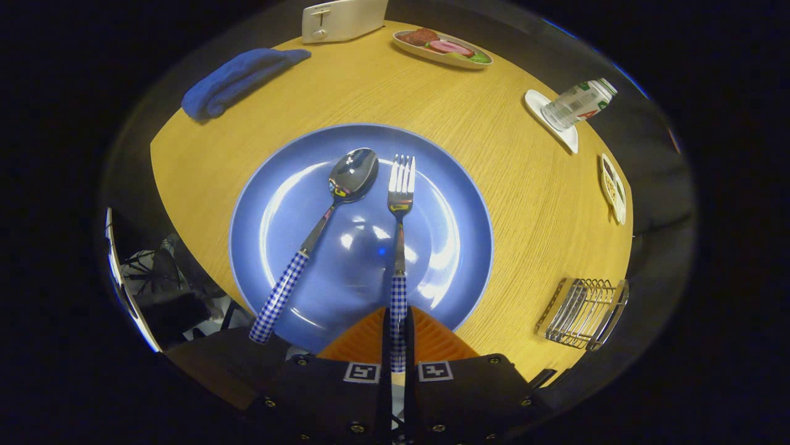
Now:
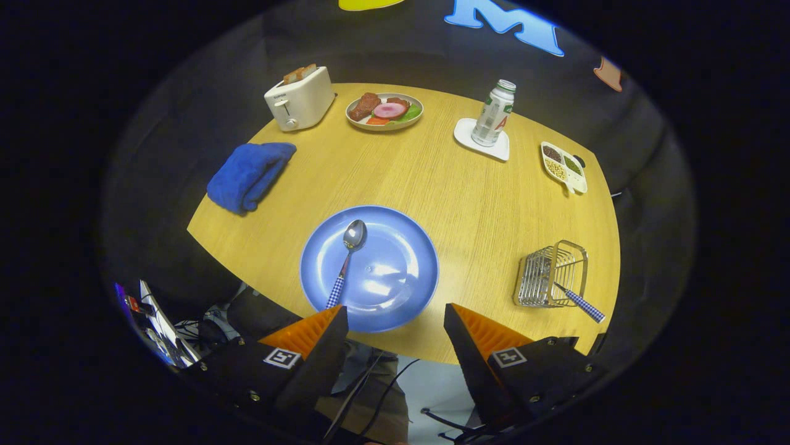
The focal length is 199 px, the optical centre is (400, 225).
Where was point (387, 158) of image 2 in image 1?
[436, 87]
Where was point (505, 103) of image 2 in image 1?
[603, 98]
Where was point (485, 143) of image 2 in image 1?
[556, 125]
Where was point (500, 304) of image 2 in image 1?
[523, 330]
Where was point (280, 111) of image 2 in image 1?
[313, 22]
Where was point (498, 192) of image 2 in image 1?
[561, 184]
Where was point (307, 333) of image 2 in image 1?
on the gripper
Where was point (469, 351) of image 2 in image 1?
on the gripper
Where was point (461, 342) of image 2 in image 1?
on the gripper
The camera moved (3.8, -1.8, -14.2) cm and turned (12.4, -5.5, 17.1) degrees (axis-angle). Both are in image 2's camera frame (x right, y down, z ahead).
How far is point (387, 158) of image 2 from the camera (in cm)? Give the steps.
In image 1: (436, 87)
Lens distortion: too large to triangulate
Depth ≈ 38.1 cm
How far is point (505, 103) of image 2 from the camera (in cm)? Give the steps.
In image 1: (603, 98)
Lens distortion: too large to triangulate
Depth ≈ 26.5 cm
